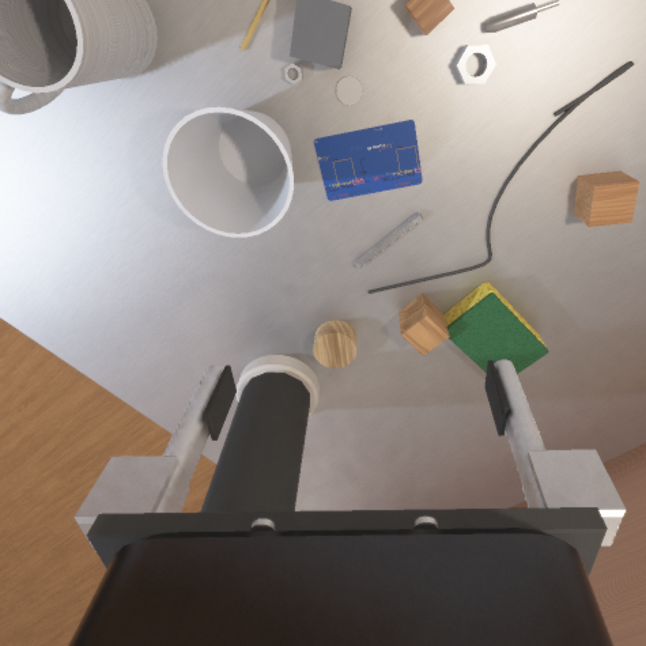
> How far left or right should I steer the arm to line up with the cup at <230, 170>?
Looks like 122 mm left.
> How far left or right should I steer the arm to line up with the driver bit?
Looks like 13 mm right.
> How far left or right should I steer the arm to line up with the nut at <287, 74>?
Looks like 65 mm left.
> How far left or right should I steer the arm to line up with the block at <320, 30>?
Looks like 35 mm left.
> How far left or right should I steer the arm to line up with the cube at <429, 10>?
Looks like 40 mm right.
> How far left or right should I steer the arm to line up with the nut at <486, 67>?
Looks like 87 mm right.
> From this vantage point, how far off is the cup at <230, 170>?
Close to 398 mm.
